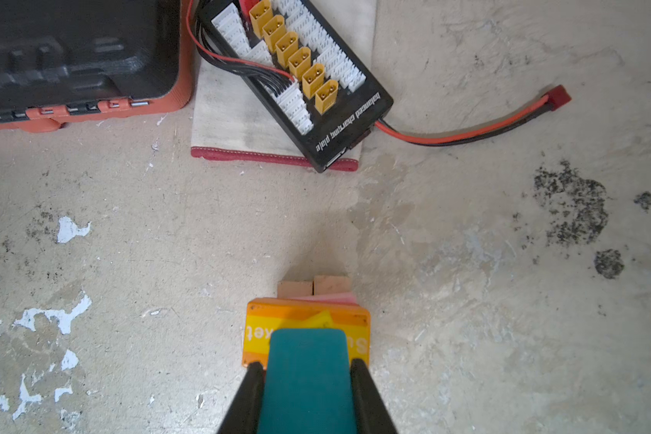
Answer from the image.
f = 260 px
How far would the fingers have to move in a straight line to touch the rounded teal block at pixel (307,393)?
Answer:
0.019m
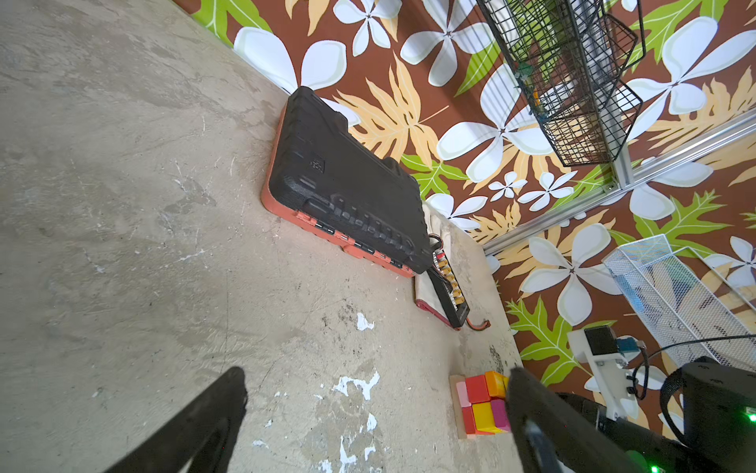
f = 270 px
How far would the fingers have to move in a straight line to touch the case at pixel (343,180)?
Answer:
0.267m
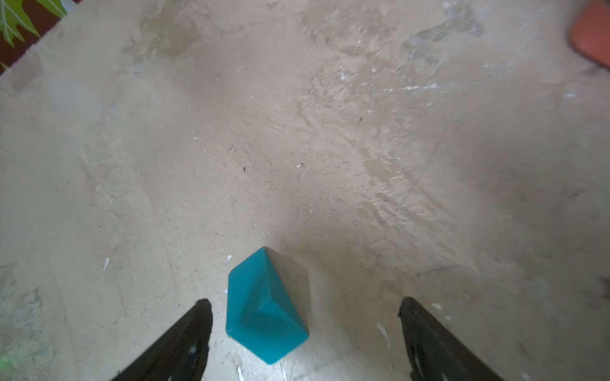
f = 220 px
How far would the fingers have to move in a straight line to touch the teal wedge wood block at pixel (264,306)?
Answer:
0.025m
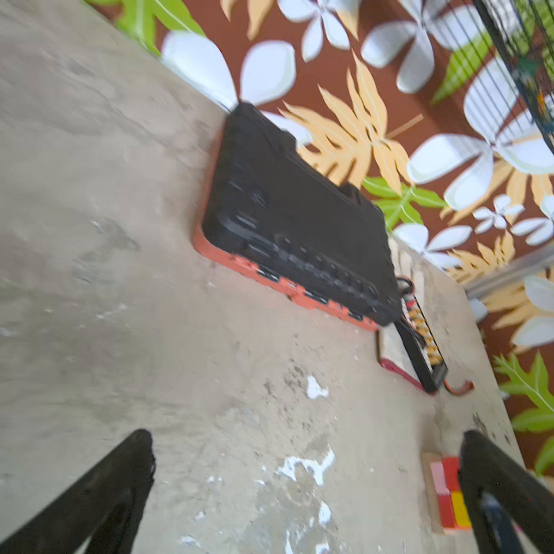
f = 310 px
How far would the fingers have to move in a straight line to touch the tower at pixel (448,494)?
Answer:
0.349m
